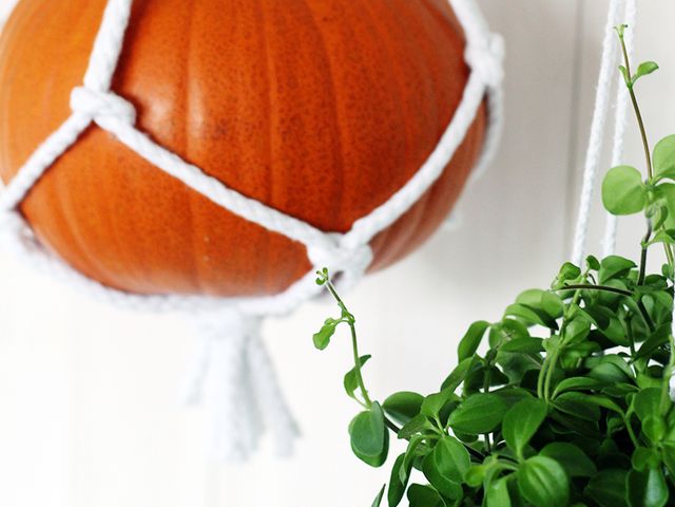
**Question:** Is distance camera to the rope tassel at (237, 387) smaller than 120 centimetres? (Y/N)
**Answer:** Y.

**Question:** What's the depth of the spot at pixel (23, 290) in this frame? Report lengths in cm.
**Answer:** 94.5 centimetres.

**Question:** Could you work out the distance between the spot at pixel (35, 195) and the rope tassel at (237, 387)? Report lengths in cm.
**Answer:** 12.5 centimetres.

